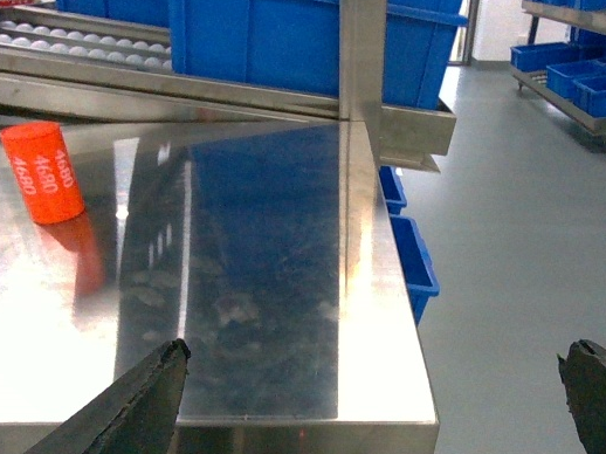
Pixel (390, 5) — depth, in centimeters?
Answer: Maybe 70.7 centimeters.
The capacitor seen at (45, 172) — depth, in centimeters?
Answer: Maybe 42.5 centimeters.
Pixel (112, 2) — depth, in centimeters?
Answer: Maybe 118.6 centimeters.
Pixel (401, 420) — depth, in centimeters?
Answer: Maybe 23.7 centimeters.
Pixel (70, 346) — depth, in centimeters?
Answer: Maybe 29.6 centimeters.
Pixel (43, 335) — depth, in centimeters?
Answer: Maybe 30.5 centimeters.
